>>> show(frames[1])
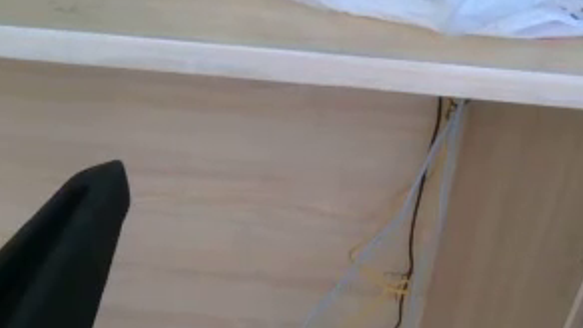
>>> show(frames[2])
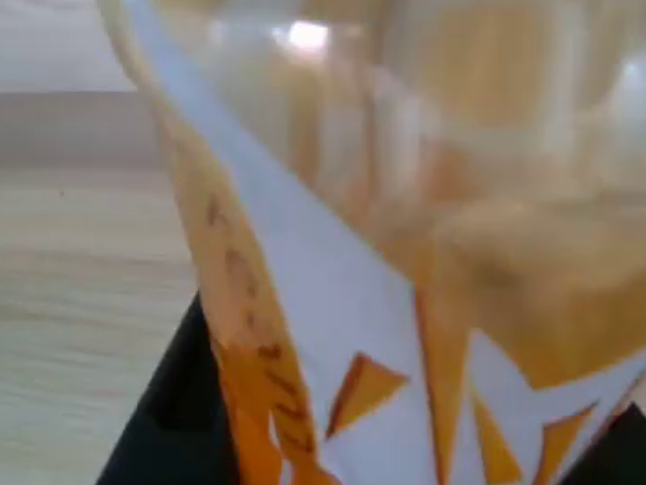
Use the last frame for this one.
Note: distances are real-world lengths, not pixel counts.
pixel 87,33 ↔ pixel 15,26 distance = 6.7 centimetres
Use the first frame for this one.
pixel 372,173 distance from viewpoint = 95.8 centimetres
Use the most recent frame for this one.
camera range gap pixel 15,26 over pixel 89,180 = 12.7 centimetres
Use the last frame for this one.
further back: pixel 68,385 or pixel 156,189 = pixel 156,189
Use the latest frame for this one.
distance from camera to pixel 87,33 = 49.9 centimetres
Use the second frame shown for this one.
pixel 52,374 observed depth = 24.3 centimetres
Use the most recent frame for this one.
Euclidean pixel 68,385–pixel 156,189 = 15.5 centimetres
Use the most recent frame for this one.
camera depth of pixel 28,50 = 52.3 centimetres
